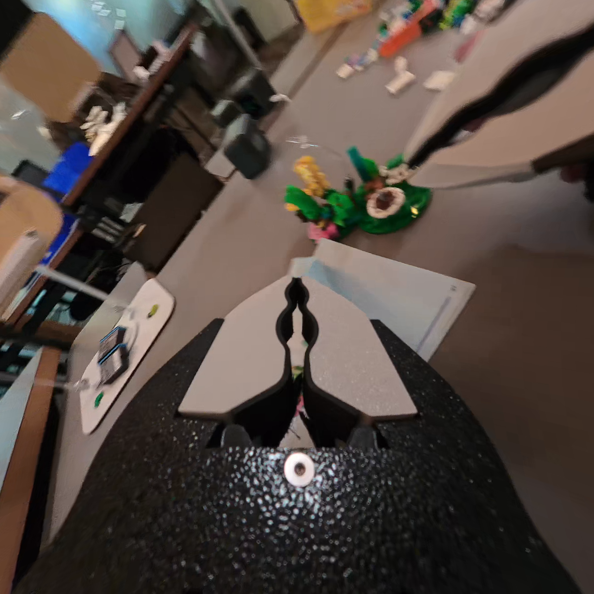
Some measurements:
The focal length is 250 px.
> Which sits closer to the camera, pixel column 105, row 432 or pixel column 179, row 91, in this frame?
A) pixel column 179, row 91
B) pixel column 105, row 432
B
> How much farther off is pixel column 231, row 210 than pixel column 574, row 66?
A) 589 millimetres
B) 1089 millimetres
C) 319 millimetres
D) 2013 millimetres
C
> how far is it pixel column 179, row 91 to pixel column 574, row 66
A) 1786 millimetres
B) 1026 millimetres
A
